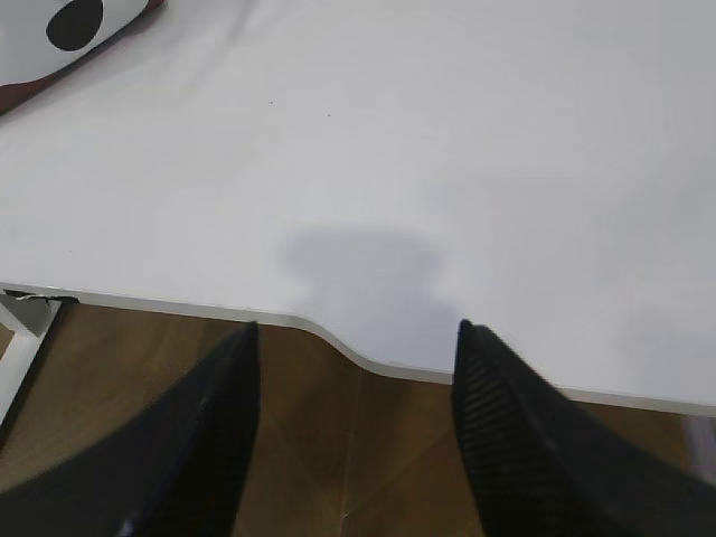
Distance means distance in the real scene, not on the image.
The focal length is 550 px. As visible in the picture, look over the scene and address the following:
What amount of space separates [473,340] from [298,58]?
0.42 meters

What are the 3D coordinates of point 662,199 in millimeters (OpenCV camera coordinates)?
(220, -35, 403)

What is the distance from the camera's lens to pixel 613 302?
0.36m

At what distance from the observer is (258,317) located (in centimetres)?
34.9

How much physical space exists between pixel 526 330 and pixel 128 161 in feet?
0.99

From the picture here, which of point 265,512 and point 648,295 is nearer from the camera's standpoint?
point 648,295

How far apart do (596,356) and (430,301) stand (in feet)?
0.34

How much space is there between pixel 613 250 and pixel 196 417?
14.03 inches

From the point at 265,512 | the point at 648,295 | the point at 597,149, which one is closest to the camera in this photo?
the point at 648,295

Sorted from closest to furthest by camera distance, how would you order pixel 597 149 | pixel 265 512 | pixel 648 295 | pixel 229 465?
pixel 229 465, pixel 648 295, pixel 597 149, pixel 265 512

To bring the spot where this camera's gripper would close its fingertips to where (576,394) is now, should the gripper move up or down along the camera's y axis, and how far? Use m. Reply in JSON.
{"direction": "down", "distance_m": 0.063}

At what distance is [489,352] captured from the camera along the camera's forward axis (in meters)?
0.10

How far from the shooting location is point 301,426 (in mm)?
1125

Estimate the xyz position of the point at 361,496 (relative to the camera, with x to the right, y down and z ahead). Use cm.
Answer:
(0.3, 47.3, 105.2)

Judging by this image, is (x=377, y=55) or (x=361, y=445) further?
(x=361, y=445)

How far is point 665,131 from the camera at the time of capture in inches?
17.35

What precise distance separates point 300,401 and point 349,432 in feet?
0.40

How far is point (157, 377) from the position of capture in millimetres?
1176

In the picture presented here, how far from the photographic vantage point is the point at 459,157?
1.375ft

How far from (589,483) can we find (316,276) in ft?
0.98

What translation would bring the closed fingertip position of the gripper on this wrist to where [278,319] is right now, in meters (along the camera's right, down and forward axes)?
(-0.051, 0.020, 0.228)

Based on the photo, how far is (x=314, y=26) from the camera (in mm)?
501

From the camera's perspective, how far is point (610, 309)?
35.3 centimetres

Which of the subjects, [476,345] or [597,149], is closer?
[476,345]

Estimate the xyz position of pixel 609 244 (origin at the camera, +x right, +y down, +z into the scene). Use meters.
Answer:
(0.171, -0.003, 0.380)

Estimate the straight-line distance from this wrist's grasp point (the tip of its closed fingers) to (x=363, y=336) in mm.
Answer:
218

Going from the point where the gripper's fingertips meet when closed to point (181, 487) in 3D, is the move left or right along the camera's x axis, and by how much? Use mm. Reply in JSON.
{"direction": "left", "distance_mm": 22}
